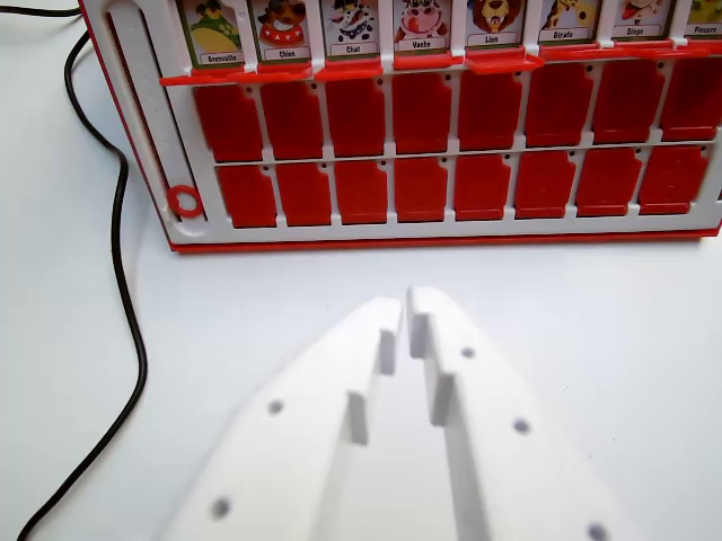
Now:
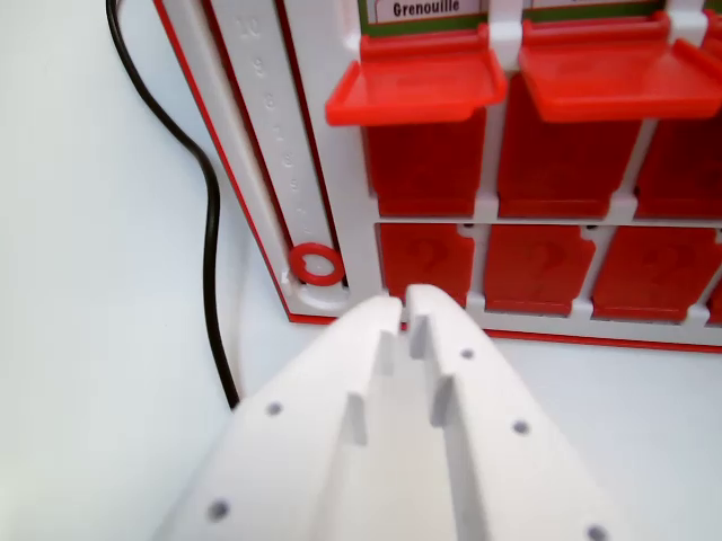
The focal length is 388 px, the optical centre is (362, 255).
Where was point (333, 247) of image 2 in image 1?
[193, 186]
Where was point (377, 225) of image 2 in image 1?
[215, 168]
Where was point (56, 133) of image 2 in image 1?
[15, 148]
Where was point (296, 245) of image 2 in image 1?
[171, 187]
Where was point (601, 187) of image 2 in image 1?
[315, 138]
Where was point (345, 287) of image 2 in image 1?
[205, 218]
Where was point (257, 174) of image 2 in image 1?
[146, 139]
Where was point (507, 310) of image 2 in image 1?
[301, 226]
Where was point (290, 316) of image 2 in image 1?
[171, 245]
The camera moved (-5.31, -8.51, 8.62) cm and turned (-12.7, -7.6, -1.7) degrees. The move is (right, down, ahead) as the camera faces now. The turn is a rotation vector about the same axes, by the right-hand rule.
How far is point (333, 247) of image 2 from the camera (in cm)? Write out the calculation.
Same point in image 1: (193, 186)
Lens distortion: small
With the camera's turn undone = (193, 186) rotated by (12.7, 7.6, 1.7) degrees = (246, 93)
Shift in y = 93 - 247 = -154 px
Pixels from centre = 93 - 255 = -162 px
Depth = (focal length · move down - pixels from centre · move ahead) / shift = (388 · (-8.51) - (-162) · 8.62) / (-154) = (-3301.88 - (-1396.44)) / (-154) = -1905.44 / (-154) = 12.4 cm
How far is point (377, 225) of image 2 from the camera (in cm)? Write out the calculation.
Same point in image 1: (215, 168)
Lens distortion: small
With the camera's turn undone = (215, 168) rotated by (12.7, 7.6, 1.7) degrees = (267, 73)
Shift in y = 73 - 225 = -152 px
Pixels from centre = 73 - 255 = -182 px
Depth = (focal length · move down - pixels from centre · move ahead) / shift = (388 · (-8.51) - (-182) · 8.62) / (-152) = (-3301.88 - (-1568.84)) / (-152) = -1733.04 / (-152) = 11.4 cm
